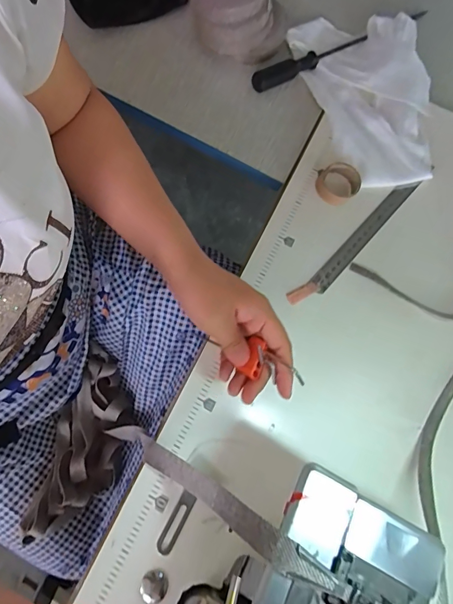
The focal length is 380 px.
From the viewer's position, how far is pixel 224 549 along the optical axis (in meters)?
0.391

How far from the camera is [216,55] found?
0.459 meters

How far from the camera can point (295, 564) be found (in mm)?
284

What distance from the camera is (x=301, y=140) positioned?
0.464m

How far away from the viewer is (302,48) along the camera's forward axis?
47.8cm

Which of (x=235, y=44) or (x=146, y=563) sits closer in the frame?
(x=146, y=563)

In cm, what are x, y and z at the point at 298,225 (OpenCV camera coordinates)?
(8.1, -9.3, 45.1)

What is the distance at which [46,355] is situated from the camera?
1.362ft

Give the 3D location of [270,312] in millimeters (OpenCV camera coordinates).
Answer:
(36, 6, 358)

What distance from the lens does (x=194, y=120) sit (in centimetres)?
44.7

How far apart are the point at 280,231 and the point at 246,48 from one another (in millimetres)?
239

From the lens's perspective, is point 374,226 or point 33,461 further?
point 33,461

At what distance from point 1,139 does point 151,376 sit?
40.1 centimetres

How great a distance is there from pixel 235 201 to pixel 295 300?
83.3cm

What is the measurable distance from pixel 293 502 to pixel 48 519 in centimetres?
38.9

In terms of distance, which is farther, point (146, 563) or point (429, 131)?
point (429, 131)

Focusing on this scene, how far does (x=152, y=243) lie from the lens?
352mm

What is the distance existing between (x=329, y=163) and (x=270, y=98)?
114 mm

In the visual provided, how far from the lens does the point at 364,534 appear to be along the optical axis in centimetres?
30.3

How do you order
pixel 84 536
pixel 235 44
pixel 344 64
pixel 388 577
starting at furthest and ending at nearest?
pixel 84 536 > pixel 344 64 > pixel 235 44 > pixel 388 577

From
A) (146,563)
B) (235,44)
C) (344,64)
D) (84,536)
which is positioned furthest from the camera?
(84,536)

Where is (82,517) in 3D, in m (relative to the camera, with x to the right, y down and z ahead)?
(-0.210, 0.303, 0.565)

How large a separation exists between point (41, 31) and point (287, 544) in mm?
386
